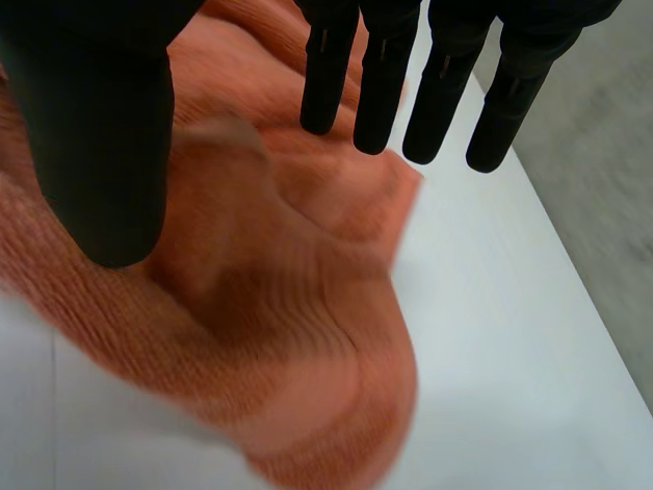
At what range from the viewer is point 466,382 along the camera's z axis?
264 mm

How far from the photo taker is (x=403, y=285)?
27.0 cm

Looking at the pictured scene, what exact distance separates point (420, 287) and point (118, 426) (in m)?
0.198

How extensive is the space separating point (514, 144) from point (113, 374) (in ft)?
1.903

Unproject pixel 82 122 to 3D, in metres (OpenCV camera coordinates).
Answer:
(-0.037, -0.019, 0.062)

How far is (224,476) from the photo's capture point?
152mm

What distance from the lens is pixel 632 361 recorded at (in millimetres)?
461

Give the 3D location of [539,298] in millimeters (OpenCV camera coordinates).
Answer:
(205, 51, 396)

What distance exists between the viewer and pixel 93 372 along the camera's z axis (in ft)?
0.463

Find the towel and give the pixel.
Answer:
[284,308]

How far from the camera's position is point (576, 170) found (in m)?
0.515

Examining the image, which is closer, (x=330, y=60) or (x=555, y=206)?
(x=330, y=60)

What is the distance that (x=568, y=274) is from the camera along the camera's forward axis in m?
0.481

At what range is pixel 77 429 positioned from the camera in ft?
0.432

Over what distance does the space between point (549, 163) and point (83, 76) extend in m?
0.589

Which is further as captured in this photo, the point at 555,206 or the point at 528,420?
the point at 555,206

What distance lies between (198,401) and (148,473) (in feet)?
0.090

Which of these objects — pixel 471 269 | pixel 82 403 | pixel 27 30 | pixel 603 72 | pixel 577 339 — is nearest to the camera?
pixel 27 30
